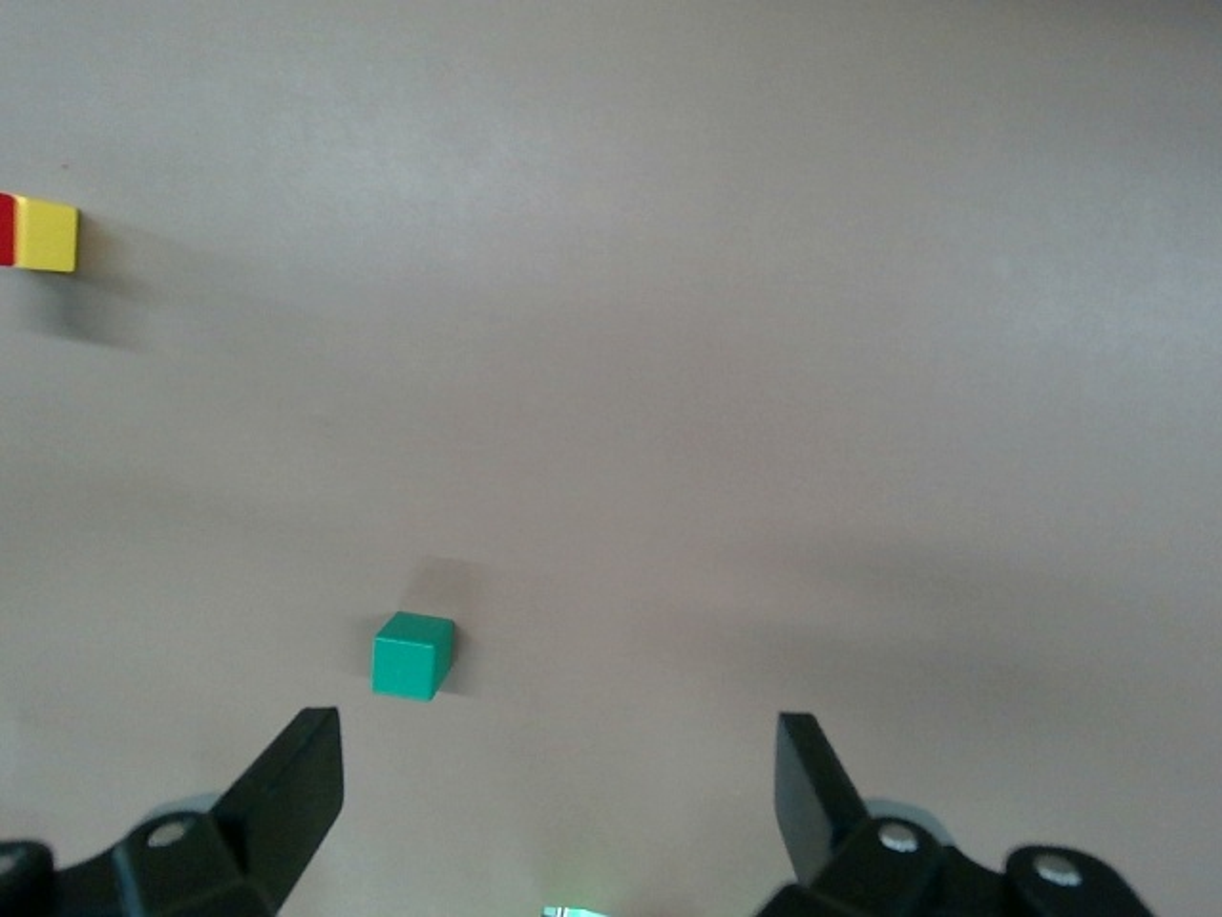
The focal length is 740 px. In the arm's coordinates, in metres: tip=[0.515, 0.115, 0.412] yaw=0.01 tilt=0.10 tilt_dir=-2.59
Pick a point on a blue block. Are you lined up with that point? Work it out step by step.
Blue block: at (413, 648)
Going straight down, the gripper lands at: (640, 449)
Offset right in the picture ≈ -0.174 m
Offset up in the picture ≈ -0.148 m
Picture right, in the arm's axes = (cos(yaw), sin(yaw)) = (cos(0.01), sin(0.01)) = (1.000, 0.010)
Picture up, in the arm's axes = (-sin(yaw), cos(yaw)) = (-0.010, 1.000)
Move = offset right * picture right + offset up * picture up = -0.174 * (1.000, 0.010) + (-0.148) * (-0.010, 1.000) = (-0.173, -0.150) m
Goal = tip + move = (0.515, 0.115) + (-0.173, -0.150) = (0.342, -0.035) m
Distance to move = sqrt((-0.173)^2 + (-0.150)^2) = 0.229 m
Lined up (within 0.02 m)? 0.229 >= 0.02, so no
